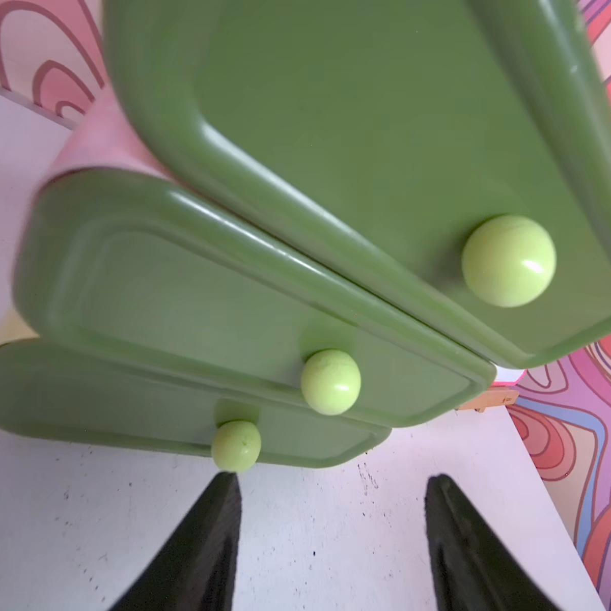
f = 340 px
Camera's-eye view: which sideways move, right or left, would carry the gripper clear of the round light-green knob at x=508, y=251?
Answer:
left
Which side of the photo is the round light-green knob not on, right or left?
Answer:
left
